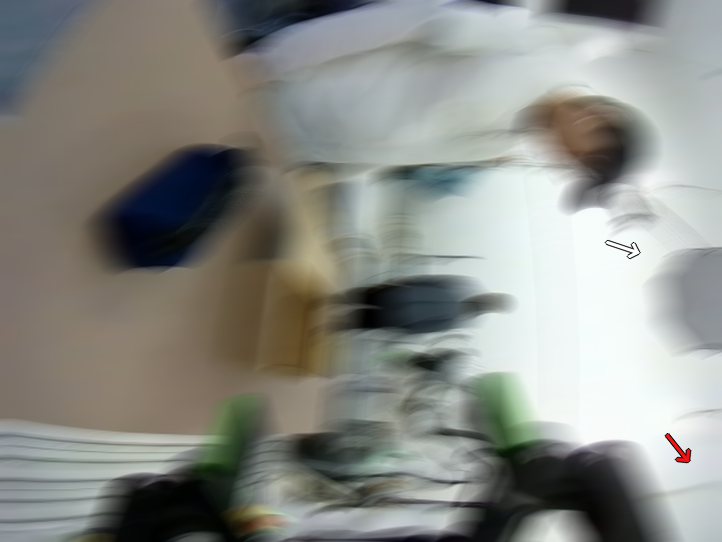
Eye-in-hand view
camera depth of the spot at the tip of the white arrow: 4.22 metres
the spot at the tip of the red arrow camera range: 3.16 metres
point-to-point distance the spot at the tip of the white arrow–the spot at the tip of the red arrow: 2.56 metres
